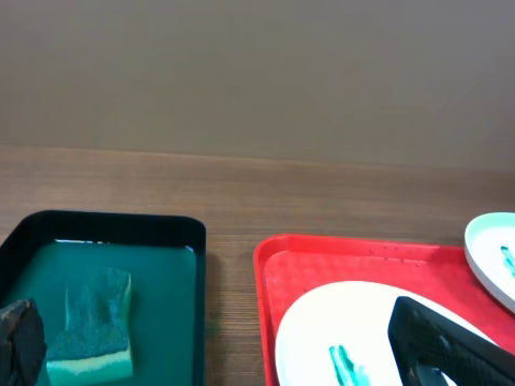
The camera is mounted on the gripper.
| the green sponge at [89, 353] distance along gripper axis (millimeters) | 95 |
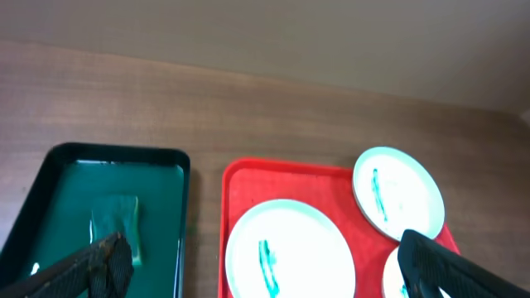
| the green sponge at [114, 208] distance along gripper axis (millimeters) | 203 |
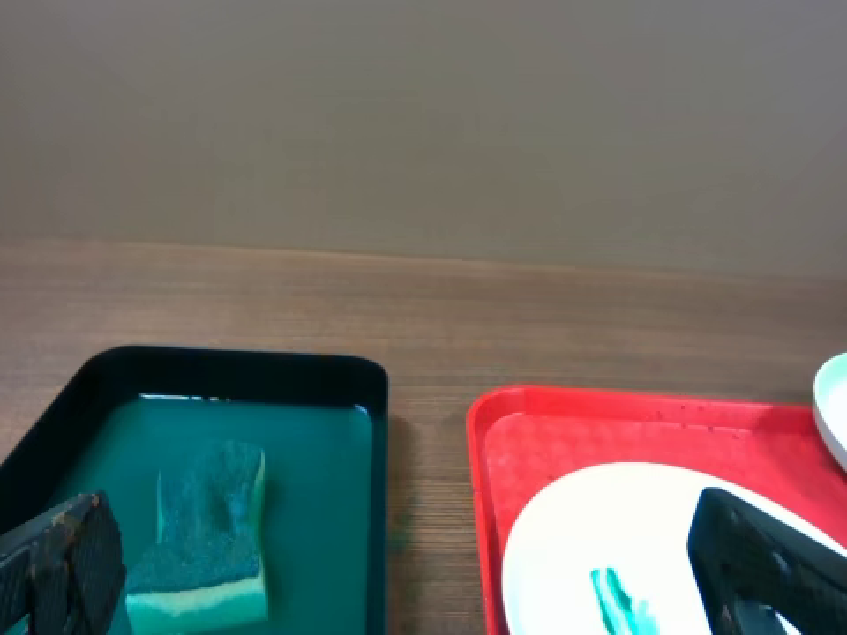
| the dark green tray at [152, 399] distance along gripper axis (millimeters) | 244 |
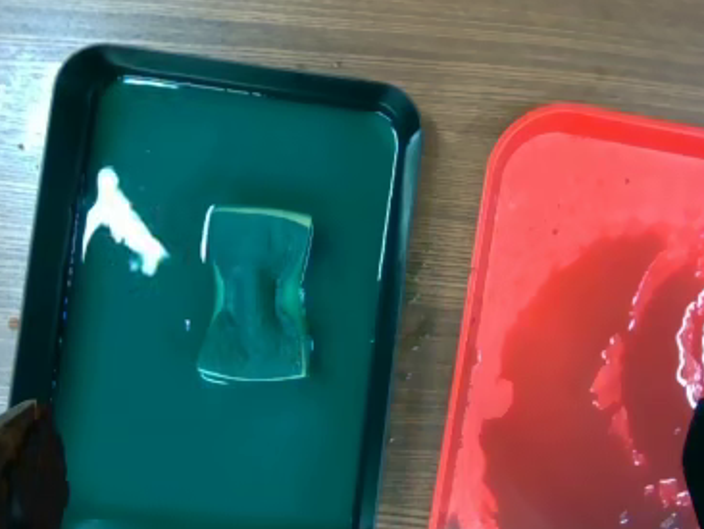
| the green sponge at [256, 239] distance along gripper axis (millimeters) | 216 |
